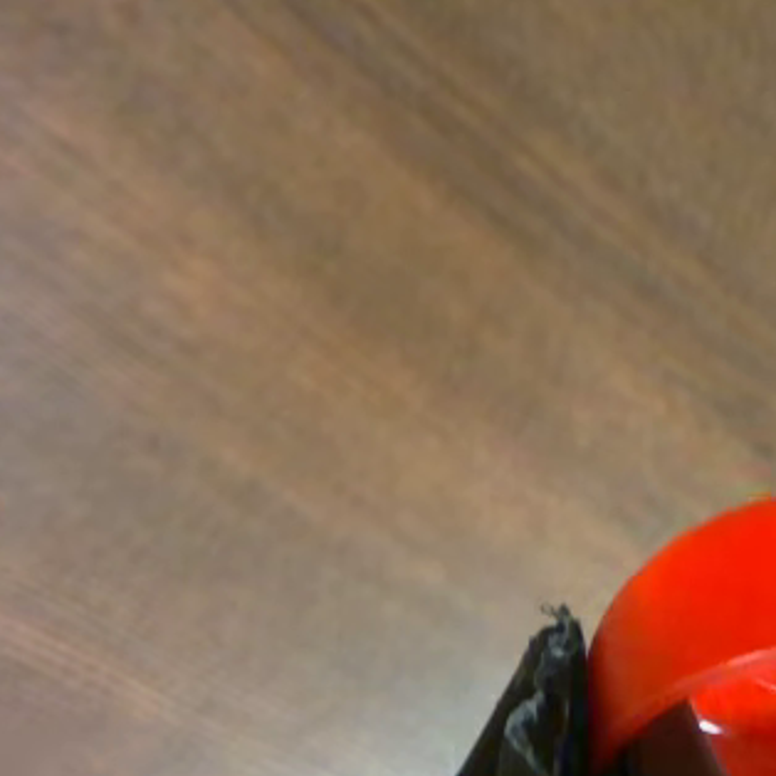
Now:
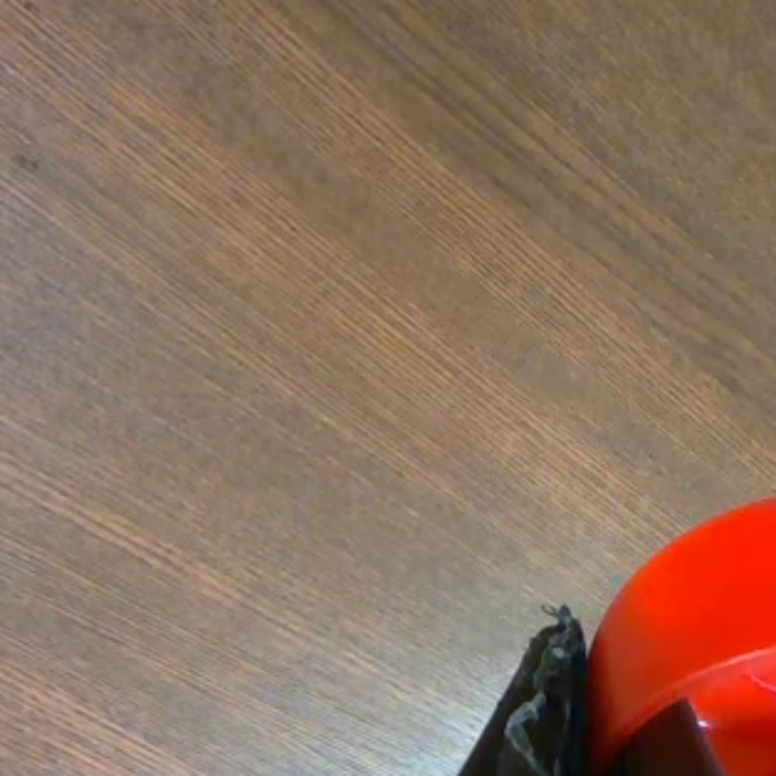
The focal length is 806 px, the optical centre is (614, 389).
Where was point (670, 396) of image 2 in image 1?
[696, 462]
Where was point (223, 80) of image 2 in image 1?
[165, 94]
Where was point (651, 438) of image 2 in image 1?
[673, 512]
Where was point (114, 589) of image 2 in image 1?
[23, 714]
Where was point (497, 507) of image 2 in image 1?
[495, 598]
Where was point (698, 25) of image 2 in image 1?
[725, 36]
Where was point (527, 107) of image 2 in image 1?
[530, 128]
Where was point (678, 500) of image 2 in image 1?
hidden
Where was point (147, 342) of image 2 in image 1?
[67, 410]
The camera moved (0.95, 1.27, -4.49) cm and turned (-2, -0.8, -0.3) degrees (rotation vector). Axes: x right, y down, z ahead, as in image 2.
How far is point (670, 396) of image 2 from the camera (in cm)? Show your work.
Same point in image 1: (696, 462)
Lens distortion: small
Corrected for the turn = (696, 462) rotated by (2, 0.8, 0.3) degrees = (707, 434)
Disparity in y = 434 - 396 = 38 px
Pixels from centre = 434 - 389 = 45 px
Depth = (focal length · move down - pixels from centre · move ahead) / disparity = (806 · 1.27 - 45 · (-4.49)) / 38 = (1023.62 - (-202.05)) / 38 = 1225.67 / 38 = 32.3 cm
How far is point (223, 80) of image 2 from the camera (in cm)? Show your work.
Same point in image 1: (165, 94)
Lens distortion: small
Corrected for the turn = (165, 94) rotated by (2, 0.8, 0.3) degrees = (175, 62)
Disparity in x = 175 - 223 = -48 px
Pixels from centre = 175 - 614 = -439 px
Depth = (focal length · move right - pixels from centre · move ahead) / disparity = (806 · 0.95 - (-439) · (-4.49)) / (-48) = (765.7 - 1971.11) / (-48) = -1205.41 / (-48) = 25.1 cm
